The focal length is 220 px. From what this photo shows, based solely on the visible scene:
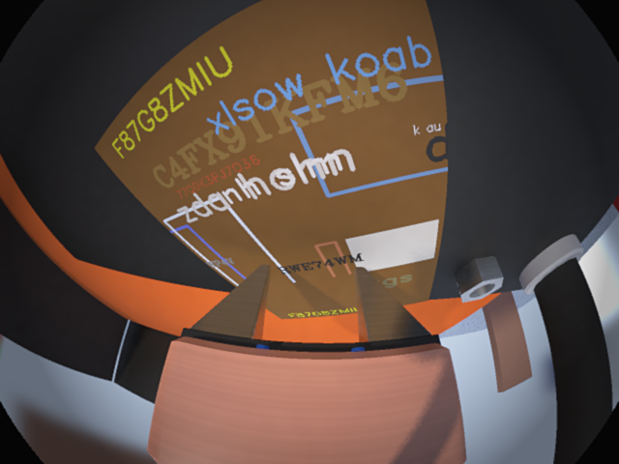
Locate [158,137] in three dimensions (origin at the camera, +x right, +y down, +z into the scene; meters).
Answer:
(-0.060, -0.037, 0.066)

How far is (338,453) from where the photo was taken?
39 mm

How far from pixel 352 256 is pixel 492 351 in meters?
2.806

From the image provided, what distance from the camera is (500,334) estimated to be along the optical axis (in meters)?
1.603

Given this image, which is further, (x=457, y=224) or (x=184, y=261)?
(x=184, y=261)

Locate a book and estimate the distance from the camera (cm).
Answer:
(298,150), 7.2 cm

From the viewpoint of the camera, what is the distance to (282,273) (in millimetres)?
137

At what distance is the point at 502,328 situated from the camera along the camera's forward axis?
5.411ft

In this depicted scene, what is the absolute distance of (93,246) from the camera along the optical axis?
158 millimetres

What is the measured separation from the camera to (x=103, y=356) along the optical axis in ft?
1.186

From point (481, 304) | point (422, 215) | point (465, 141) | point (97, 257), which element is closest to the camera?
point (465, 141)

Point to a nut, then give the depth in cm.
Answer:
(478, 277), 12.6 cm

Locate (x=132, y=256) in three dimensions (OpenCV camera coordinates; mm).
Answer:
(-171, 24, 162)

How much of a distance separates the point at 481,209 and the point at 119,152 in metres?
0.189

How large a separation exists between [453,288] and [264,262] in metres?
0.173

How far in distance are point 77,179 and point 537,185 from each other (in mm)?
302

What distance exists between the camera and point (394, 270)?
0.129 meters

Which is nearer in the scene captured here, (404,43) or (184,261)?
(404,43)

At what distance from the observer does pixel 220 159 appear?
7.5 cm
